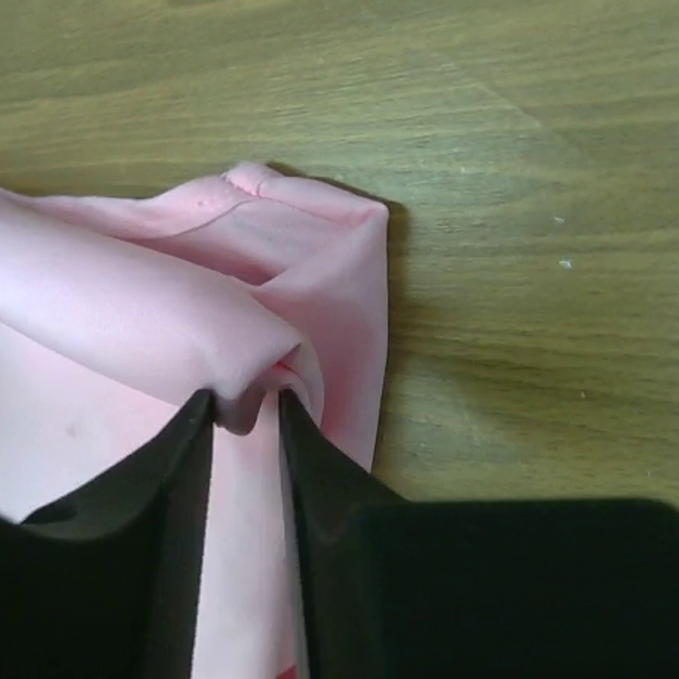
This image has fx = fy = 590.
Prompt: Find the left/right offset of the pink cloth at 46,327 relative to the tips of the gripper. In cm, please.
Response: left 6.4

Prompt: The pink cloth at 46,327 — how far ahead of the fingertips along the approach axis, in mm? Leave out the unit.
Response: 38

